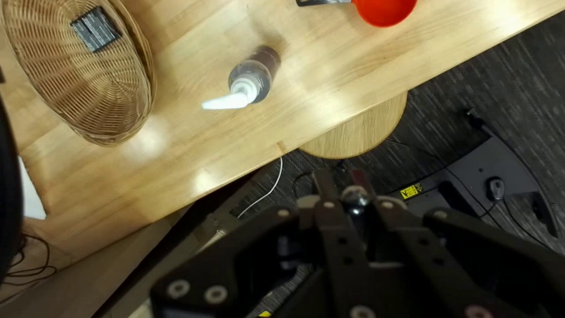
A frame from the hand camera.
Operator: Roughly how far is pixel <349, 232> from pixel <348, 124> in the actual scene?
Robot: 776 millimetres
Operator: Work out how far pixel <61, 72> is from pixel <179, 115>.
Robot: 174 millimetres
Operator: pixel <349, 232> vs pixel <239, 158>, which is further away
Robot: pixel <239, 158>
